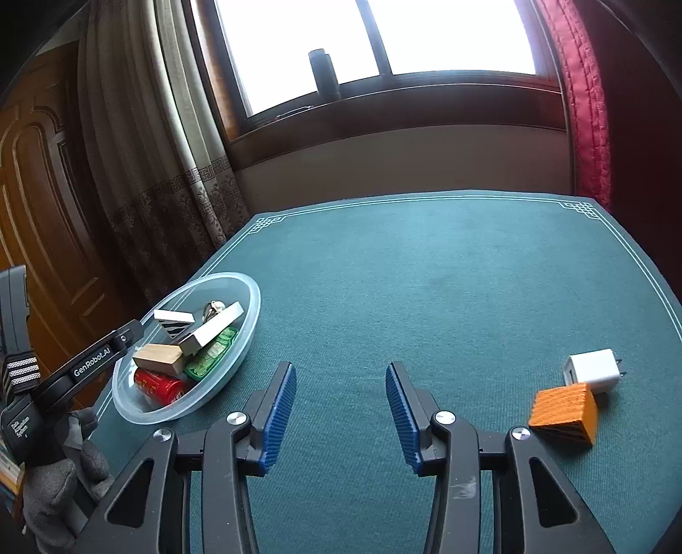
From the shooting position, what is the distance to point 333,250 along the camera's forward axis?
366mm

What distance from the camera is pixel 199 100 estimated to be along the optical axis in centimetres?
57.7

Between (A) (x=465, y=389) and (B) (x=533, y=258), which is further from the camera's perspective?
(B) (x=533, y=258)

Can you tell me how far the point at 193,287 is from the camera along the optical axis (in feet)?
1.099

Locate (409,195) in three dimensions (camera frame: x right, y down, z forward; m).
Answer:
(0.127, -0.196, 0.458)

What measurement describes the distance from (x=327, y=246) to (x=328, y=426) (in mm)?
265

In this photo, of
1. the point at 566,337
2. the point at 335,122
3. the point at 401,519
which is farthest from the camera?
the point at 335,122

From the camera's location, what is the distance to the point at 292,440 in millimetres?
170

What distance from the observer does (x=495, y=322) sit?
201 millimetres

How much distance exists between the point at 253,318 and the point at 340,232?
223 millimetres

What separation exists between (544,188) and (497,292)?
561 millimetres

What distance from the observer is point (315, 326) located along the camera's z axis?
257 mm

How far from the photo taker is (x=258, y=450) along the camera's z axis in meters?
0.067

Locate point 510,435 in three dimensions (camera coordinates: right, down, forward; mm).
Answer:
(53, 43, 61)

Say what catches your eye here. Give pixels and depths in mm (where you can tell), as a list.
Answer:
- green table cloth (426, 277): 270 mm
- white charger (595, 369)
- white block (213, 330): 232 mm
- orange block (563, 411)
- clear plastic bowl (252, 315)

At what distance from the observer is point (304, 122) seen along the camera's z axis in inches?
24.57

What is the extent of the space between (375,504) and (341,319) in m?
0.170

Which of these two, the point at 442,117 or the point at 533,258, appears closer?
the point at 533,258
